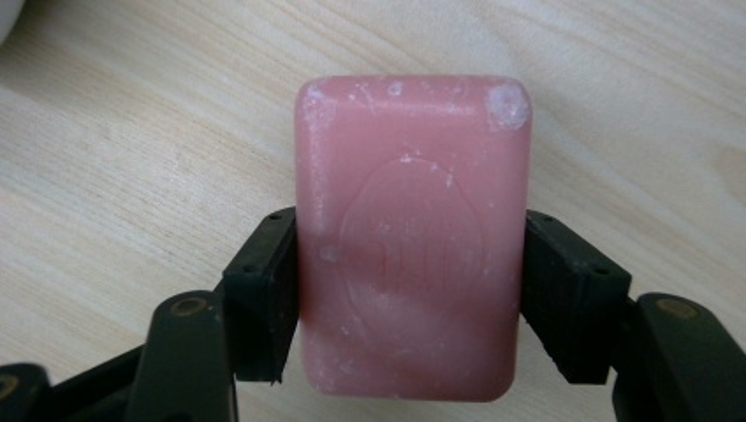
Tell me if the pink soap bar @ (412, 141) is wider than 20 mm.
yes

